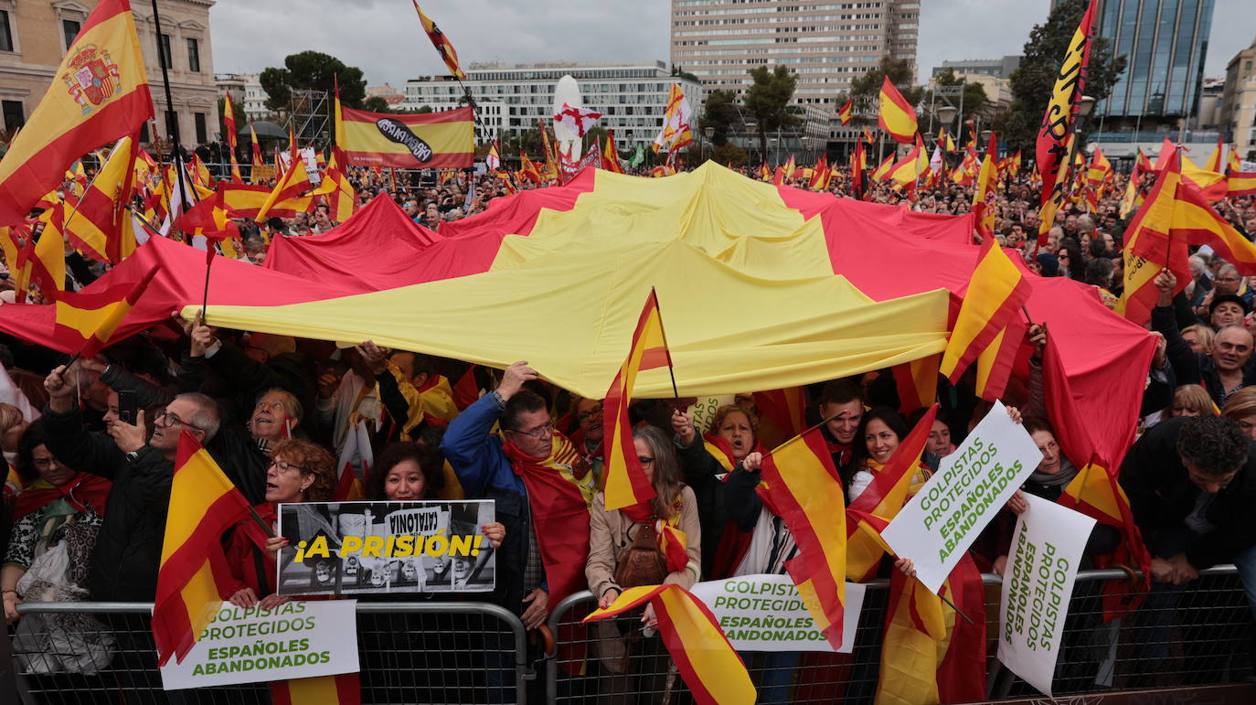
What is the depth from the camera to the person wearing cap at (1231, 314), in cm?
608.8
